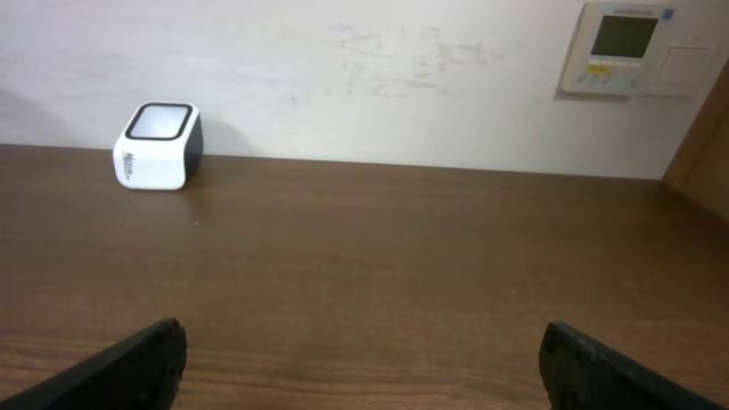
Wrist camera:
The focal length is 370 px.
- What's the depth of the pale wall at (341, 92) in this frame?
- 0.588 metres
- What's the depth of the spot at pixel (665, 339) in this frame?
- 0.330 metres
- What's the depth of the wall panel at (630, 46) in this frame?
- 0.566 metres
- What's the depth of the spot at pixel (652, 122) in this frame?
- 0.625 metres
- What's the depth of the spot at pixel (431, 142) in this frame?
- 0.632 metres
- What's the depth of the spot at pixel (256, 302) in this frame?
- 0.336 metres
